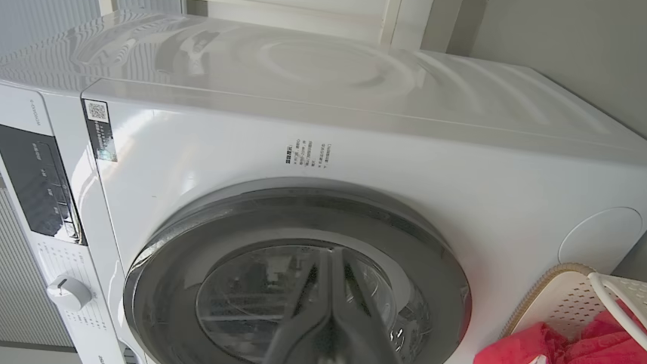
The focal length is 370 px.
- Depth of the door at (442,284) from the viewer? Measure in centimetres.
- About 45.9 centimetres from the camera.
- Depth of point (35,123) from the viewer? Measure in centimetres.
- About 37.9 centimetres from the camera.
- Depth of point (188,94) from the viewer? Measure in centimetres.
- About 40.5 centimetres from the camera.
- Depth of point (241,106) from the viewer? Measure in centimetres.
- About 39.3 centimetres from the camera.
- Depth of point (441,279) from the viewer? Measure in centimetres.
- About 45.4 centimetres from the camera.
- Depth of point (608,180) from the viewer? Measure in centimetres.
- About 43.0 centimetres from the camera.
